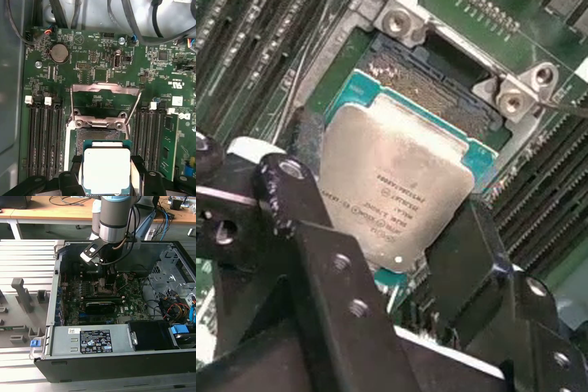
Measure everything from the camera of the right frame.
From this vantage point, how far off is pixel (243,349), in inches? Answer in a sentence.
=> From the lens, pixel (243,349) is about 2.8 inches away.
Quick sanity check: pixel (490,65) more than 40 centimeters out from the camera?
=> No
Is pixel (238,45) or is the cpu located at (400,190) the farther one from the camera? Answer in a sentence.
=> As for pixel (238,45) and the cpu located at (400,190), the farther away is pixel (238,45).
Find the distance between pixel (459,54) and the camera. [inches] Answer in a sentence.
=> Seen from the camera, pixel (459,54) lies at a depth of 7.0 inches.
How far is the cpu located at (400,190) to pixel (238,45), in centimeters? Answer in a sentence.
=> The distance from the cpu located at (400,190) to pixel (238,45) is 7.6 centimeters.
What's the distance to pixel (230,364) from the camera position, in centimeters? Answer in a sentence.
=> The range from the camera to pixel (230,364) is 6.6 centimeters.
